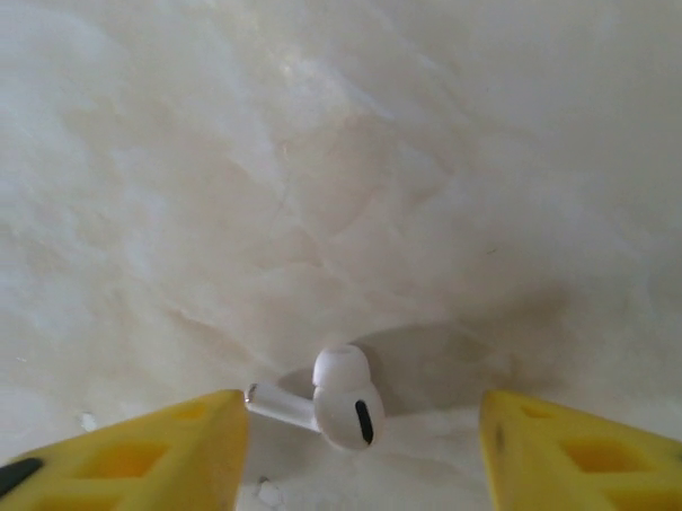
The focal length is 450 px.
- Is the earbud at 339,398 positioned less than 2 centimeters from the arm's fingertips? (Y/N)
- Y
